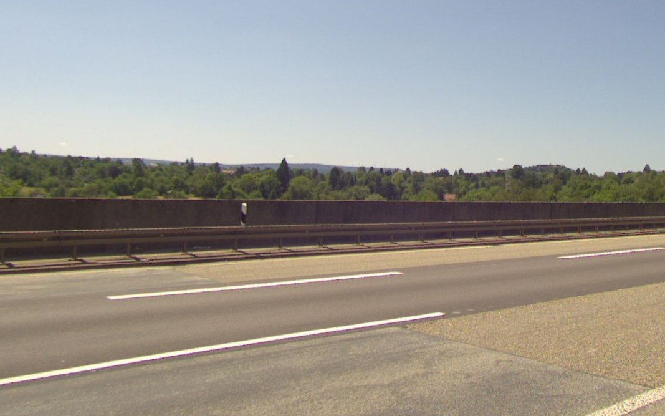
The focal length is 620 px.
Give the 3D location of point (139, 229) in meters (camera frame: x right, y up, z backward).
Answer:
(-4.31, -0.46, -14.63)

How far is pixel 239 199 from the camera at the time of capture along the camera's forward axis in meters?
17.3

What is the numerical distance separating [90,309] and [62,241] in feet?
18.7

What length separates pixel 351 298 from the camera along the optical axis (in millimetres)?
9532

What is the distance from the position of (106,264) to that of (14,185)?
10.3 meters

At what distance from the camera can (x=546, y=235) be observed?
23525 millimetres

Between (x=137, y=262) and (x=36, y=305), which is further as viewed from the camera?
(x=137, y=262)

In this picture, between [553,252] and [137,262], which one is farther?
[553,252]

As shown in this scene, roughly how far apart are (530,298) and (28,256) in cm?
1073

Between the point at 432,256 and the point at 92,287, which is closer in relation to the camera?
the point at 92,287

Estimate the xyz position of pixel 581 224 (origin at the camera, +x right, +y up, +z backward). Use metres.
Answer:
(10.61, -0.70, -25.38)

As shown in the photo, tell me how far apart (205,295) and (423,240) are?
1133 centimetres

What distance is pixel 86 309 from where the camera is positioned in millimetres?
8580

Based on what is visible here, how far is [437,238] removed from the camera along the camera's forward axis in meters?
20.8

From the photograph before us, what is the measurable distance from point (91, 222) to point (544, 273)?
10.4m

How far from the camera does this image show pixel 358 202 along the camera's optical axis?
64.4 feet

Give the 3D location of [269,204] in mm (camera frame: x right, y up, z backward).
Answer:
(-1736, 96, -17880)

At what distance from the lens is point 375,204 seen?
65.7ft

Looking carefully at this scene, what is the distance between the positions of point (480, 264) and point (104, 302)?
8501 millimetres

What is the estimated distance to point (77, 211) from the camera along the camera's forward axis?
592 inches

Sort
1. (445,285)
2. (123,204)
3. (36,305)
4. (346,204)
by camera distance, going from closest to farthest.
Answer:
(36,305) < (445,285) < (123,204) < (346,204)

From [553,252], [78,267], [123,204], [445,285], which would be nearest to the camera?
[445,285]

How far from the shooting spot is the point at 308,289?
10.5 meters
